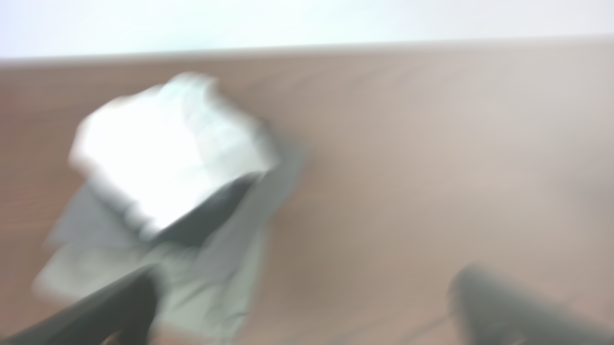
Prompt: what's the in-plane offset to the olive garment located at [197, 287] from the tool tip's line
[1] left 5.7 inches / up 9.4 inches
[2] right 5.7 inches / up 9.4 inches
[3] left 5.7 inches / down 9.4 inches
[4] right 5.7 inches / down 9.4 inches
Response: [3]

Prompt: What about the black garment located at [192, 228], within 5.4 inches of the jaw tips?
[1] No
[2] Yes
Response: [1]

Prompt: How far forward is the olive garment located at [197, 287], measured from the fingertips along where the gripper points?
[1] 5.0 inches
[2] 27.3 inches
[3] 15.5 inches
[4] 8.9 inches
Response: [4]

